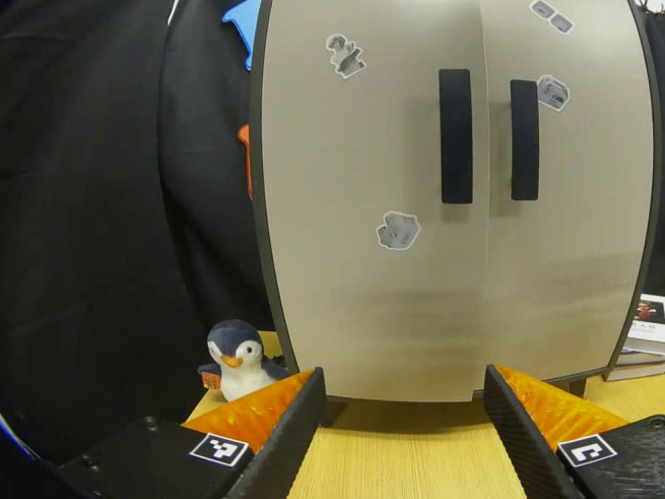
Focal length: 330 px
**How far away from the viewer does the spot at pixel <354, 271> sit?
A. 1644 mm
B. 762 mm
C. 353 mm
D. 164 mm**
C

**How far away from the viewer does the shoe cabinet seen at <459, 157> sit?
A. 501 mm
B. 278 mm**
B

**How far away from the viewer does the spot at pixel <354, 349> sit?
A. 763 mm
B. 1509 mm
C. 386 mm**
C

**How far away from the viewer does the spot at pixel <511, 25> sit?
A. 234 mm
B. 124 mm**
A

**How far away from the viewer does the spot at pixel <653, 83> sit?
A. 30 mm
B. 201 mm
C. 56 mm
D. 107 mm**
B

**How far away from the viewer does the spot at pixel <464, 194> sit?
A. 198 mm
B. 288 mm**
B

